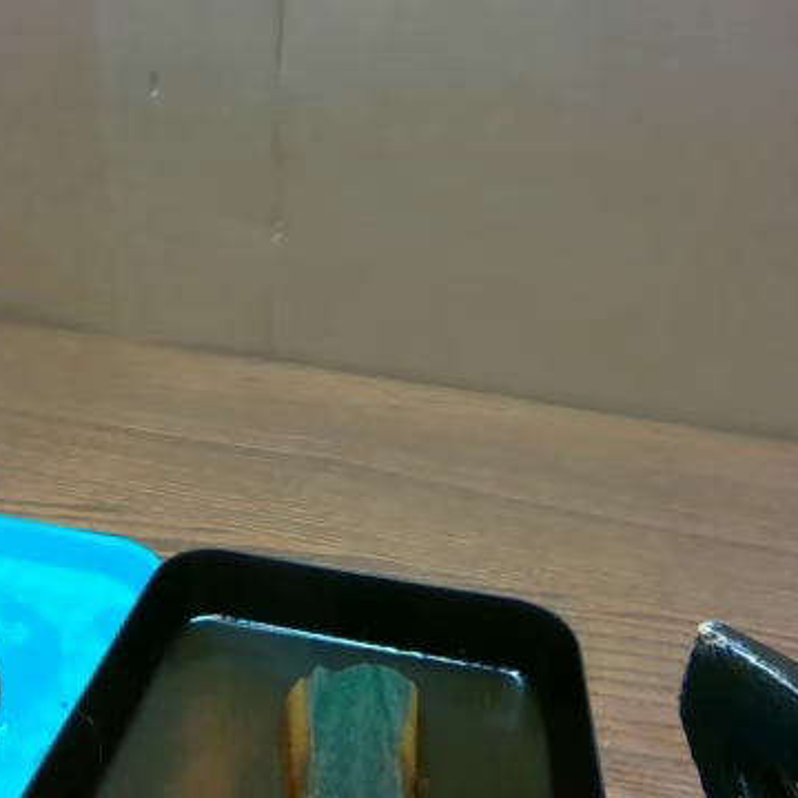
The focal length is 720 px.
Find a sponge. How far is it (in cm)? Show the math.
Position in the image: (353, 708)
Edges: (284, 731), (417, 731)
Apparent span = 417 - 284 = 133 px
Actual span ≈ 5.0 cm
Distance from the camera = focal length * actual span / apparent span = 720 * 5.0 / 133 = 27.1 cm
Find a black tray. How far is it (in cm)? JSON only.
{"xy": [422, 628], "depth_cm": 33.3}
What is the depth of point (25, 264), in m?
0.672
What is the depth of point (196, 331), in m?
0.665
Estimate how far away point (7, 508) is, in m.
0.426
